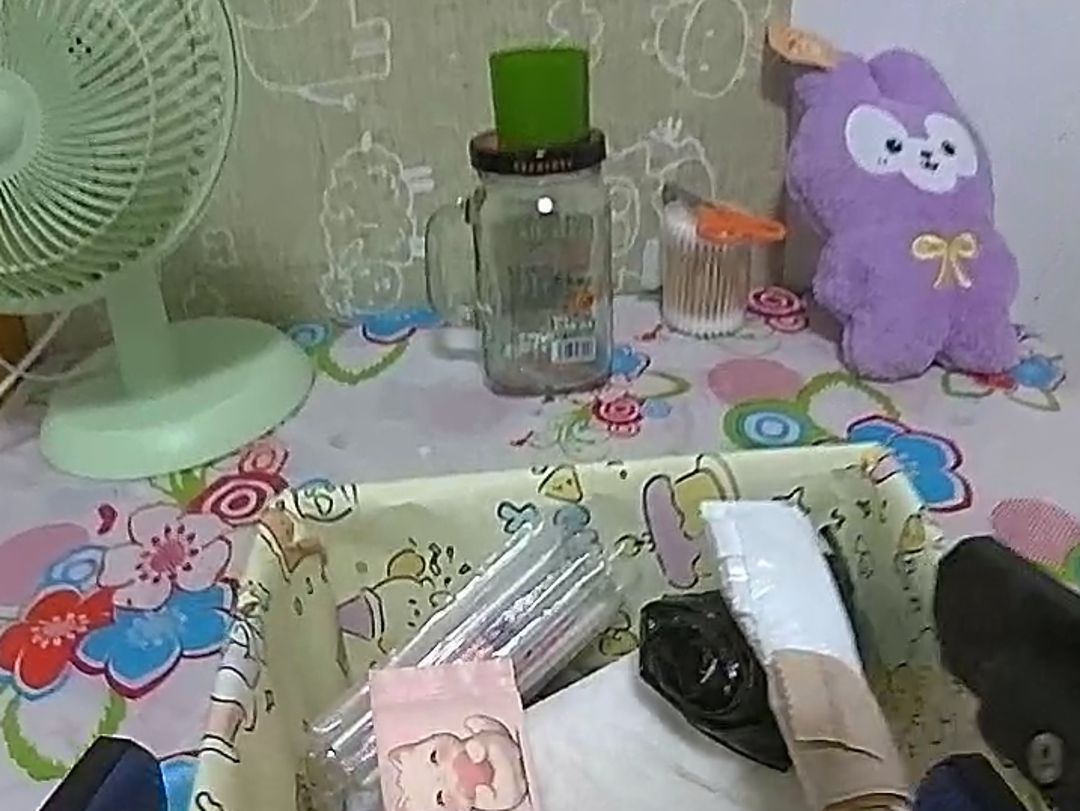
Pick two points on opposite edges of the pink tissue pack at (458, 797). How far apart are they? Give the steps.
Physical size ≈ 3.8 cm
Opposite edges: (385, 808), (534, 786)
Size in pixels = √((534 - 385)² + (808 - 786)²) = 151 px
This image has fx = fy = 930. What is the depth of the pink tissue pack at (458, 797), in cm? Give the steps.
Distance = focal length × physical size / size in pixels = 930 × 3.8 / 151 = 23.4 cm
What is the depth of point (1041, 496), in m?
0.41
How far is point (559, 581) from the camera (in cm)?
25.9
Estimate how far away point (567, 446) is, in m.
0.47
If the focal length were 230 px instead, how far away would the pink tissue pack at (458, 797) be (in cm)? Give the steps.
Distance = focal length × physical size / size in pixels = 230 × 3.8 / 151 = 5.8 cm
